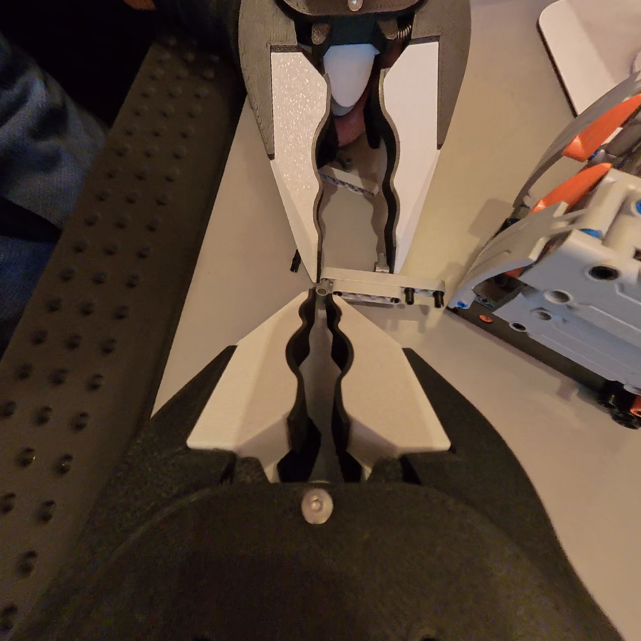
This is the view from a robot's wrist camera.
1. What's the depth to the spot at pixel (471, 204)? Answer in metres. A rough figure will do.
0.19 m
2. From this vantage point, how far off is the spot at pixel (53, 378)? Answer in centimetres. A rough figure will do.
16 cm
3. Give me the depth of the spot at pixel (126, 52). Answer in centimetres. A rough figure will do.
26 cm
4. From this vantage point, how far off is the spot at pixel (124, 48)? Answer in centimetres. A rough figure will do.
26 cm
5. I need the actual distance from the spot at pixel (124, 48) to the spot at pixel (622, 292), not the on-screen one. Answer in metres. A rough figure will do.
0.41 m
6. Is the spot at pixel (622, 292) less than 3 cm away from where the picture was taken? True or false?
false
